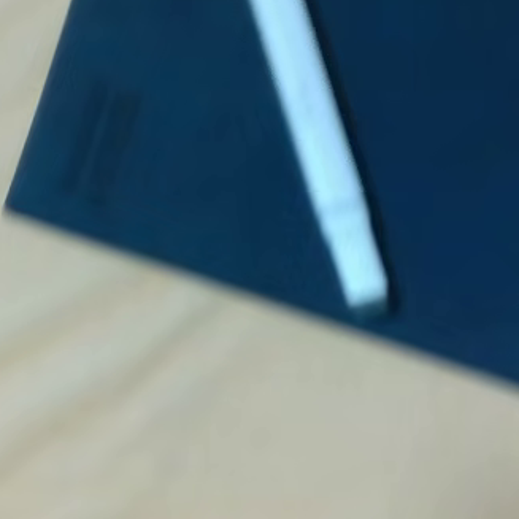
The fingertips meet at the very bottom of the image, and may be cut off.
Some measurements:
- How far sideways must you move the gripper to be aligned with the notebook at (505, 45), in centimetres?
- 11.5 centimetres to the right.
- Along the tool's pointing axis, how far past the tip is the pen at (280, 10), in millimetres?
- Roughly 236 millimetres.
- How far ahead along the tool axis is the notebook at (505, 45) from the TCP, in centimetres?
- Roughly 23.4 centimetres.
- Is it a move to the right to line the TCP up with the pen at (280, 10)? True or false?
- True.
